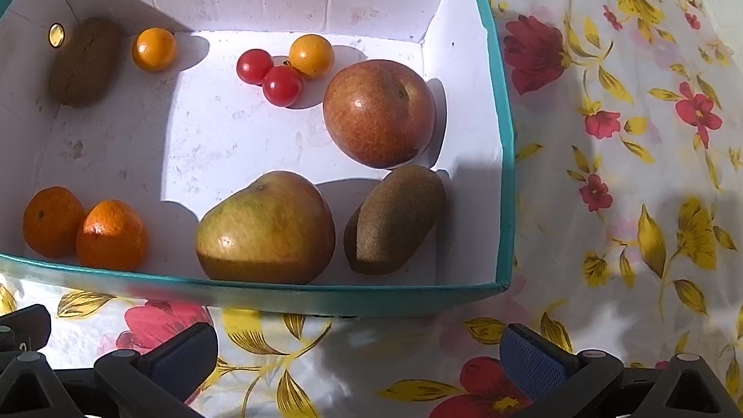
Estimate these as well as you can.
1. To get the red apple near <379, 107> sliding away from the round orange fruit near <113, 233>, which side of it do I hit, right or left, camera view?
Left.
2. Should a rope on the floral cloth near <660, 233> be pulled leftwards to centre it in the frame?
Yes.
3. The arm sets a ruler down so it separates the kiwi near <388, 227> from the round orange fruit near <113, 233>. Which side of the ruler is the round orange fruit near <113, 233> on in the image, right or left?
Left.
